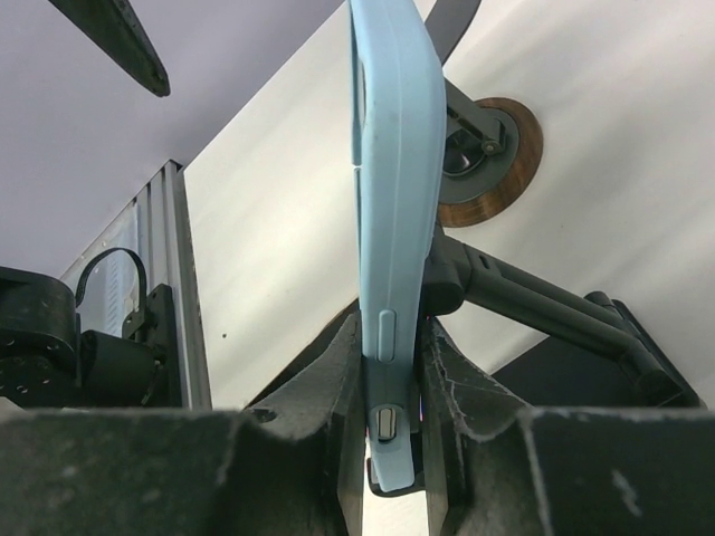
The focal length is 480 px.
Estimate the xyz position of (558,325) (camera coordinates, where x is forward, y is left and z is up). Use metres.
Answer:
(0.154, -0.067, -0.019)

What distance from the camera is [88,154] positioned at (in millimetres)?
608

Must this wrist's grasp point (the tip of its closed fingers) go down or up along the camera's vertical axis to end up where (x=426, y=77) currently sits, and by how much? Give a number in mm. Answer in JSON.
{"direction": "up", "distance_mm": 47}

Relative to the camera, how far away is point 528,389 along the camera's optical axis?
22.2cm

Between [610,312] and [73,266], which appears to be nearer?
[610,312]

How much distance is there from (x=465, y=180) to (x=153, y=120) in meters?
0.453

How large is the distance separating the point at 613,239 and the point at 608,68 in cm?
11.2

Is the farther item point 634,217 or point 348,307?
point 348,307

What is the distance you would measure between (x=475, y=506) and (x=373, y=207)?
5.0 centimetres

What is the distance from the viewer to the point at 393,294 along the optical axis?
97 mm

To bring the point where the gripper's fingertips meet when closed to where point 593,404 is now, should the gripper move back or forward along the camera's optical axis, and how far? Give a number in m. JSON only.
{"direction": "forward", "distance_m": 0.052}

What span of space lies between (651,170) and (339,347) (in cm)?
20.2

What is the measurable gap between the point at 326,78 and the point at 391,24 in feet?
1.367

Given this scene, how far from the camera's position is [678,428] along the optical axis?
0.032 m

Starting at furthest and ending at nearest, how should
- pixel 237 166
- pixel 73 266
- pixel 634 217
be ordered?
pixel 73 266
pixel 237 166
pixel 634 217

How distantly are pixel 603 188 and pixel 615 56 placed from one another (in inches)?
3.51

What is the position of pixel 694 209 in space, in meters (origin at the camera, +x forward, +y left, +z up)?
(0.209, -0.156, 0.027)

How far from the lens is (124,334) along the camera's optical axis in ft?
1.628

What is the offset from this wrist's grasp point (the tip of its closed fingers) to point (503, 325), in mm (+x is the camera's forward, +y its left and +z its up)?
(100, -65, -13)

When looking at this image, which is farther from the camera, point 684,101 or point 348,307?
point 348,307

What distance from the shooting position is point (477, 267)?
14.2cm

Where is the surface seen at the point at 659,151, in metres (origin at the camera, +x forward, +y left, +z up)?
(0.229, -0.152, 0.059)

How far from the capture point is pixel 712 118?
0.219m

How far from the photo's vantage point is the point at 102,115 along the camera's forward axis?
57.8 cm

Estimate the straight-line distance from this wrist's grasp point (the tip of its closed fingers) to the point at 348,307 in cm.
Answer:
16.5

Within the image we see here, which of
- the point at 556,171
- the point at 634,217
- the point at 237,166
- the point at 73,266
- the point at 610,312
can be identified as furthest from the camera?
the point at 73,266

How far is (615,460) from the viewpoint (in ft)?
0.101
